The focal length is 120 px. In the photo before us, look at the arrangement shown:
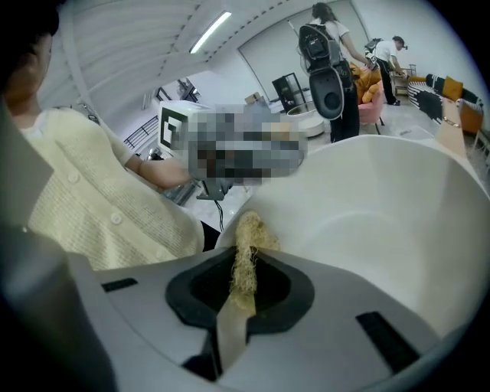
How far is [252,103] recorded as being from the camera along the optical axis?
3.107m

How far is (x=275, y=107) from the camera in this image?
3.296 m

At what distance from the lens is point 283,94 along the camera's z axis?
8.215 ft

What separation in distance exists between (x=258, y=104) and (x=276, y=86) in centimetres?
75.9

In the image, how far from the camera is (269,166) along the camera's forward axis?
0.129m

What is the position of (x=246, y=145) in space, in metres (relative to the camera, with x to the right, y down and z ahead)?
(0.003, -0.052, 0.124)

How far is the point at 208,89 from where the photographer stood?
11.292 ft

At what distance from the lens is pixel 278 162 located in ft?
0.416

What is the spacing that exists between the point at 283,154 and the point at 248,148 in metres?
0.040

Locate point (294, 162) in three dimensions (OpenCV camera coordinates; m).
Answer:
(0.058, -0.034, 0.126)

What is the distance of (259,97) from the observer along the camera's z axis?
10.172ft

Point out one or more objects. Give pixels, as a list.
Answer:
- scrubber (250, 229)

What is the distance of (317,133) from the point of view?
149.0 cm
